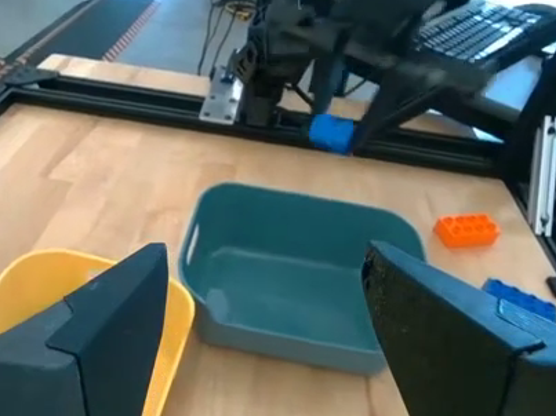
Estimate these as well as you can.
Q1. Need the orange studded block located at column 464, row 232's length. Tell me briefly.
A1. around 0.07 m

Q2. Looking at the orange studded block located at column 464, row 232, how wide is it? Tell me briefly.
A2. I'd say 0.04 m.

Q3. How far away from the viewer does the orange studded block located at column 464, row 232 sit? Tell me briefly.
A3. The depth is 0.51 m.

